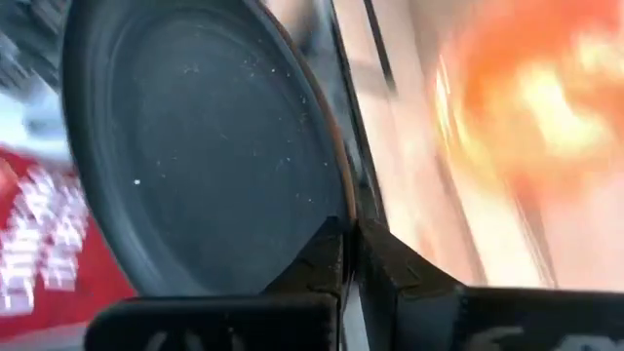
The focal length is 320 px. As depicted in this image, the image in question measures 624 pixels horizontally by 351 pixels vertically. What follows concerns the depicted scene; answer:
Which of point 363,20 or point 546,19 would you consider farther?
point 363,20

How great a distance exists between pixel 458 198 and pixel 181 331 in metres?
0.268

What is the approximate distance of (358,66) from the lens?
41.6 centimetres

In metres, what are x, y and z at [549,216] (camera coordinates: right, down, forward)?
(0.152, 0.026, 0.205)

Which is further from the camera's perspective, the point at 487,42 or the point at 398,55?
the point at 398,55

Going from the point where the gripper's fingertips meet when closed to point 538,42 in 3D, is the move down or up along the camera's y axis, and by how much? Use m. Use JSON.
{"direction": "up", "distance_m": 0.112}

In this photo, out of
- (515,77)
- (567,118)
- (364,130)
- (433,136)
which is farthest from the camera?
(364,130)

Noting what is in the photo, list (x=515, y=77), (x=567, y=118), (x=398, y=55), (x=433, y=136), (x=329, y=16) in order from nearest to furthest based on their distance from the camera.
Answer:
(x=567, y=118) < (x=515, y=77) < (x=433, y=136) < (x=398, y=55) < (x=329, y=16)

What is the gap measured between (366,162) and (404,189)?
0.232 feet

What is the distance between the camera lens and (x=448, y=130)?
11.07 inches

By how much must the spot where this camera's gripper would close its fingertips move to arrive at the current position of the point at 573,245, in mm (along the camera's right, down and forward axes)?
(147, 24, 83)

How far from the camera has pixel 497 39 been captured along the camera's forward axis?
245mm

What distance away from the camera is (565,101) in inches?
7.94

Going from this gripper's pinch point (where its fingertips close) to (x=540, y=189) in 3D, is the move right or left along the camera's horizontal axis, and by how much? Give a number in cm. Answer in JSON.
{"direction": "right", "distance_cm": 14.0}

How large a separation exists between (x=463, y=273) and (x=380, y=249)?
0.218 metres

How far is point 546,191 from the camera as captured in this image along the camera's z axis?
20.8 cm

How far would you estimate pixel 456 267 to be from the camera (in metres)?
0.265

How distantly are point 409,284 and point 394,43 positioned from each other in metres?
0.345

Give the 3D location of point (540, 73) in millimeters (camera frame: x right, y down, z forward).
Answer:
(154, -71, 216)

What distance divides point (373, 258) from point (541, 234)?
192mm

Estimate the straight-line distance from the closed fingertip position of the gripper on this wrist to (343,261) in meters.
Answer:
0.031

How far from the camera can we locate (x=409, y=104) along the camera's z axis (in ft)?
1.078

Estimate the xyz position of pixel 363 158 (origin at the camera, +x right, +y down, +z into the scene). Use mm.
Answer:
(57, -22, 389)

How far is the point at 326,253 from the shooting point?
0.076 metres

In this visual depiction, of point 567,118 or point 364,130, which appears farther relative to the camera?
point 364,130

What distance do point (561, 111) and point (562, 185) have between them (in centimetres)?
4.8

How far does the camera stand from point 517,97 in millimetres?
229
